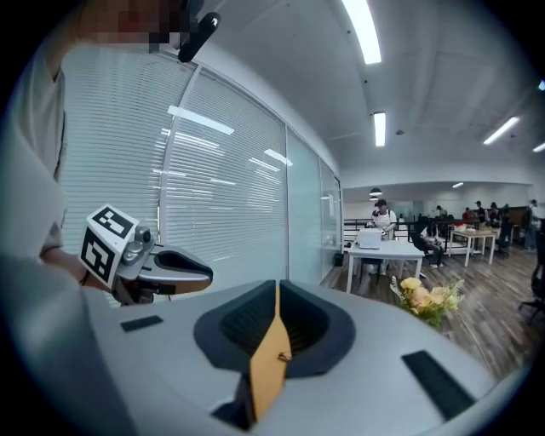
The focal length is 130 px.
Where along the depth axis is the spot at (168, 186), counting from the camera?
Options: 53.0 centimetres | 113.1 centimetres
53.0 centimetres
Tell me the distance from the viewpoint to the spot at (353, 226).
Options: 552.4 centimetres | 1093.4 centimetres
552.4 centimetres
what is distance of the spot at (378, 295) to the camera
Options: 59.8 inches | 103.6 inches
59.8 inches
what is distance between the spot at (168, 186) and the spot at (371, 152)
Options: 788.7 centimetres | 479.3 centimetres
479.3 centimetres
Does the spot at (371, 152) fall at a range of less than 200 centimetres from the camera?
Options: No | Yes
No
